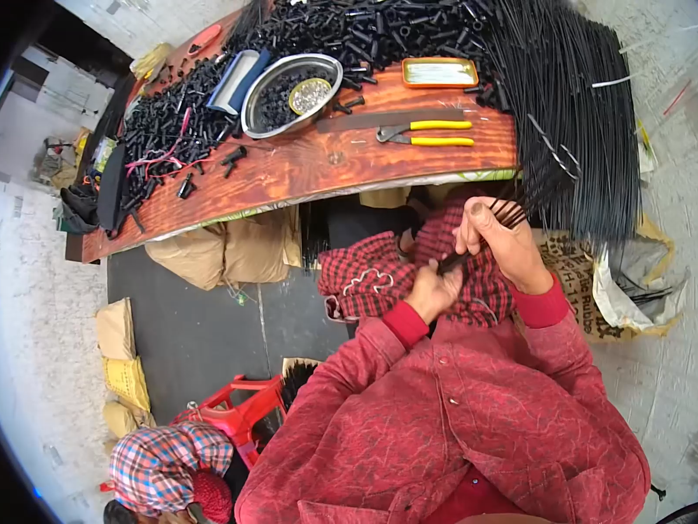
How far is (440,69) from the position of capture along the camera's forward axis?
412 mm

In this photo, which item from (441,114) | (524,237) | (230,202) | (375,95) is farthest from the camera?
(230,202)

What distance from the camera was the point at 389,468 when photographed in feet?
0.541

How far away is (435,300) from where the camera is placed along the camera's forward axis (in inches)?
17.15

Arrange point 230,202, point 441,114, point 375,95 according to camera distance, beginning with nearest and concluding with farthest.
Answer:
point 441,114
point 375,95
point 230,202

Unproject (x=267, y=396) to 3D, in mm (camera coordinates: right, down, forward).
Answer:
(-385, 610, 1082)

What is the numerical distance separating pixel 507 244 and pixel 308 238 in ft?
3.725

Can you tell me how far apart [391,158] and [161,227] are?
0.629 m

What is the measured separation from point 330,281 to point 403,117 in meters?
0.387

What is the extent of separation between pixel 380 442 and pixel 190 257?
99.4 centimetres

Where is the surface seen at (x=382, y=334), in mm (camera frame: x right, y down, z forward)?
(50, 112, 402)

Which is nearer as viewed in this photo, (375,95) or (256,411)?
(375,95)

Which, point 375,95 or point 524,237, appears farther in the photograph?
point 375,95

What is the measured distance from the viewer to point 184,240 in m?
0.860

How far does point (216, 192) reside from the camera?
0.536 meters

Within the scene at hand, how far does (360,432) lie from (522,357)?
347mm

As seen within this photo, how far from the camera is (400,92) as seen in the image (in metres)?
0.435

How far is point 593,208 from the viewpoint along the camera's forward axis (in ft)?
1.027

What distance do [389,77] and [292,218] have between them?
93.6 cm

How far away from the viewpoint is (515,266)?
0.237 metres

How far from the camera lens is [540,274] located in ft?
0.778

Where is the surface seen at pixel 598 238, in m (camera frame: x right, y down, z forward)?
(0.438, -0.039, 0.319)

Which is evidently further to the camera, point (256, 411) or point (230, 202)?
point (256, 411)
